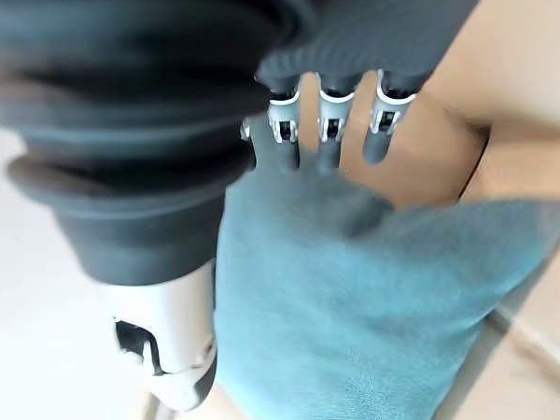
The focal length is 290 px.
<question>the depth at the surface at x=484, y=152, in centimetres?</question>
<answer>About 33.0cm</answer>
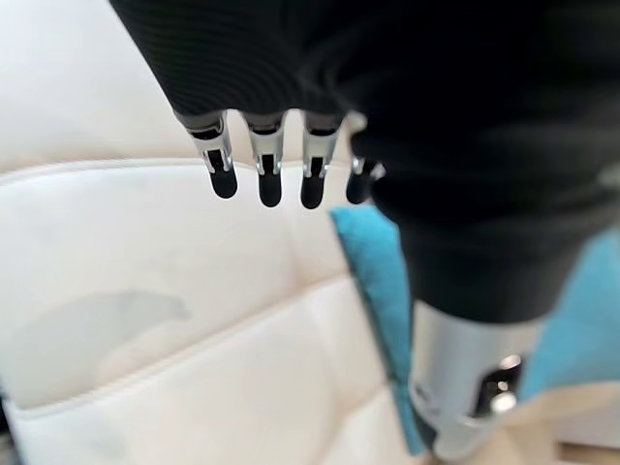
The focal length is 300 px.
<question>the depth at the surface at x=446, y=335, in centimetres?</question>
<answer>About 6.2cm</answer>
